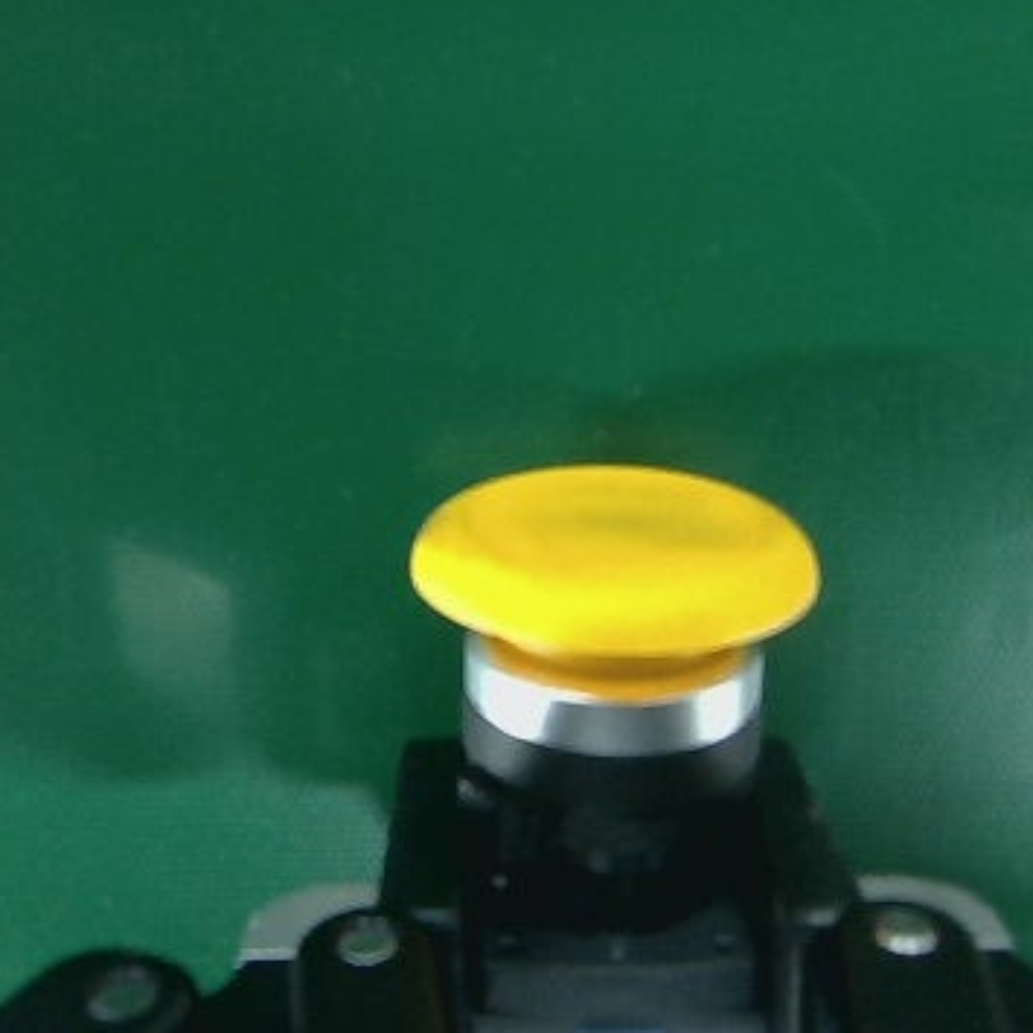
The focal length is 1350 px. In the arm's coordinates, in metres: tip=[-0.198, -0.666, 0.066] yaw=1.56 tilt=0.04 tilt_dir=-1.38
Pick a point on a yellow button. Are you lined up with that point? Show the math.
Yellow button: at (606, 563)
Going straight down, the gripper lands at: (592, 825)
Error right in the image ≈ 0.002 m
Error up in the image ≈ 0.039 m
Image right, in the arm's axes = (cos(yaw), sin(yaw)) = (cos(1.56), sin(1.56)) = (0.011, 1.000)
Image up, in the arm's axes = (-sin(yaw), cos(yaw)) = (-1.000, 0.011)
Move = error right * image right + error up * image up = 0.002 * (0.011, 1.000) + 0.039 * (-1.000, 0.011) = (-0.039, 0.002) m
Goal = tip + move = (-0.198, -0.666) + (-0.039, 0.002) = (-0.237, -0.664) m
Length of the move = sqrt((-0.039)^2 + 0.002^2) = 0.039 m
Lined up (within 0.02 m)? 0.039 >= 0.02, so no
